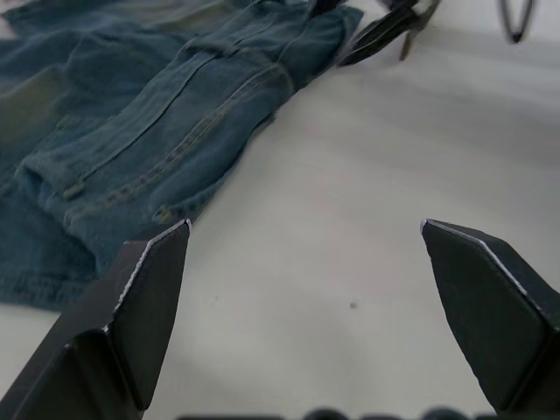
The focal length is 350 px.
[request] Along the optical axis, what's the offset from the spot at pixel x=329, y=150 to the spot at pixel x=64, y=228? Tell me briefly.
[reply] Something like -53 millimeters.
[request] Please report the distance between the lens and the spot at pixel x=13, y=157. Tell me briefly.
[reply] Close to 251 millimeters.
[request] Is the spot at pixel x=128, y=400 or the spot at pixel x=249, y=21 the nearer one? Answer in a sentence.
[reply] The closer one is the spot at pixel x=128, y=400.
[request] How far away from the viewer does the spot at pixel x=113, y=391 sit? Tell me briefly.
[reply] Roughly 62 millimeters.
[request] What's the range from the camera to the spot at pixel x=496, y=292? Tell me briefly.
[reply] Somewhere near 70 millimeters.
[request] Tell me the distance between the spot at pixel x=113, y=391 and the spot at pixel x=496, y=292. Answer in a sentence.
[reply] The distance is about 77 millimeters.
